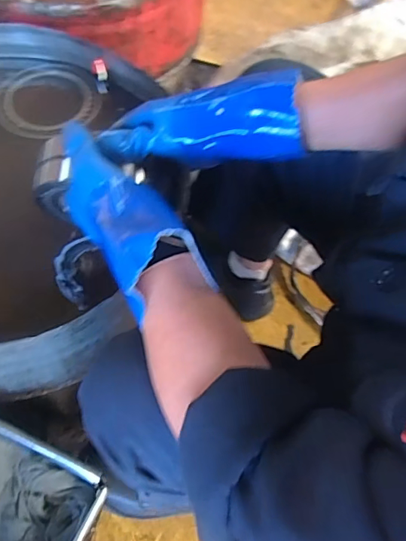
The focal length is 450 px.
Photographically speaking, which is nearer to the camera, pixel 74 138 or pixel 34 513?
pixel 74 138

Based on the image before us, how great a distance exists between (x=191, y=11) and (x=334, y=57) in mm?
294

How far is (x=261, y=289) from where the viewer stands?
0.842m

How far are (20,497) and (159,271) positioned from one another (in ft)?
1.428

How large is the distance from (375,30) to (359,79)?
1.812 feet

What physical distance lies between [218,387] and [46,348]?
0.924 feet

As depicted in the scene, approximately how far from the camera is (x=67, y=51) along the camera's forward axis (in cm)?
73.6

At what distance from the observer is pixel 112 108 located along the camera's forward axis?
718 millimetres

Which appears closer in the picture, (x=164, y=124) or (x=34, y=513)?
(x=164, y=124)

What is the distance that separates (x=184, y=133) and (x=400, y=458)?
12.30 inches

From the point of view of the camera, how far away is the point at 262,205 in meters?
0.660

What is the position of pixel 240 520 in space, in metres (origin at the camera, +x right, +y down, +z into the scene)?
(0.019, 0.138, 0.256)

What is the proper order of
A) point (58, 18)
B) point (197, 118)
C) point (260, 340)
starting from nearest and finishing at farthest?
point (197, 118), point (58, 18), point (260, 340)

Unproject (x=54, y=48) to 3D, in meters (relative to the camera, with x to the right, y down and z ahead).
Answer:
(-0.254, -0.378, 0.737)

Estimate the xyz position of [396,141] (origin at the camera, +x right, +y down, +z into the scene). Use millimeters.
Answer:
(171, -116, 421)

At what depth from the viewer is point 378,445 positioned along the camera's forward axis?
0.826ft

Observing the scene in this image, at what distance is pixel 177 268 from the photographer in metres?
0.360

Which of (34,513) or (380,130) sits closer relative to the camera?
(380,130)

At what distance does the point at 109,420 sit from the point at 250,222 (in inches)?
16.72

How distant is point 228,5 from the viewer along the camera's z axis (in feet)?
4.269

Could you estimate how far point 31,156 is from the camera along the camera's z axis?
65.5cm

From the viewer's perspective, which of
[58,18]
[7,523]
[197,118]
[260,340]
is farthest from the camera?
[260,340]

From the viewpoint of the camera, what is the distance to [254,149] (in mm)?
422
